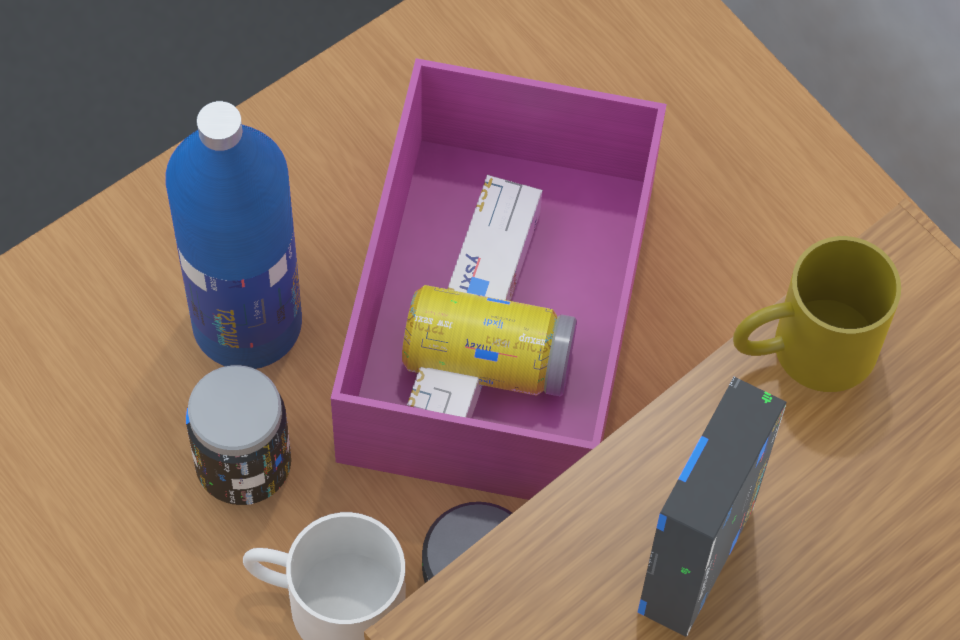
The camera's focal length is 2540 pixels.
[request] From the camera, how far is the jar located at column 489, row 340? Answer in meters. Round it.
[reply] About 1.9m
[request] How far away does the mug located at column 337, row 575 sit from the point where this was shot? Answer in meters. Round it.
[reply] About 1.9m
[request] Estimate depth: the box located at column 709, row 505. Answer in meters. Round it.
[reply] About 1.5m
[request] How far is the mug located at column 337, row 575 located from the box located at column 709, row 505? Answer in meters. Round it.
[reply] About 0.5m
